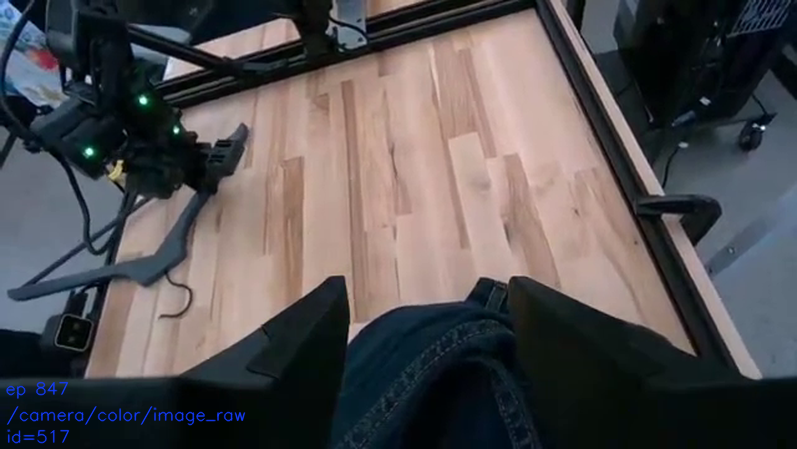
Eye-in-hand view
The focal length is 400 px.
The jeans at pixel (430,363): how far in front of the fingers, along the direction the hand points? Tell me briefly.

The jeans at pixel (430,363): 67 mm.

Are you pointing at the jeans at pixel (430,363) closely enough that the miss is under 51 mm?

no

